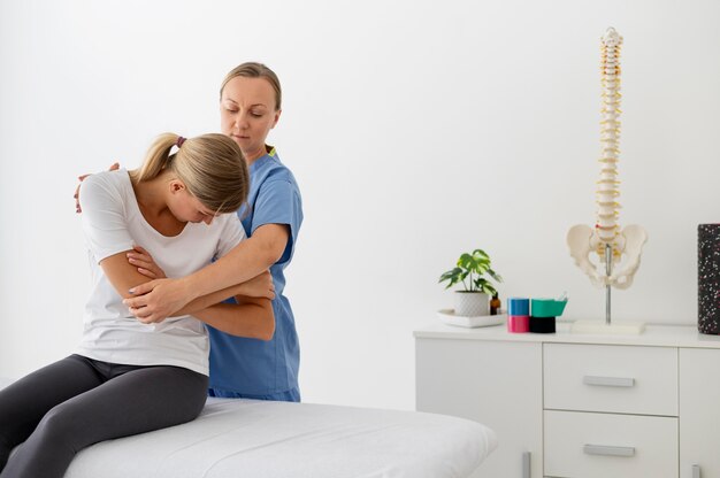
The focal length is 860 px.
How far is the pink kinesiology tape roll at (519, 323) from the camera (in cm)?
246.5
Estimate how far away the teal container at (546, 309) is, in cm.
243.6
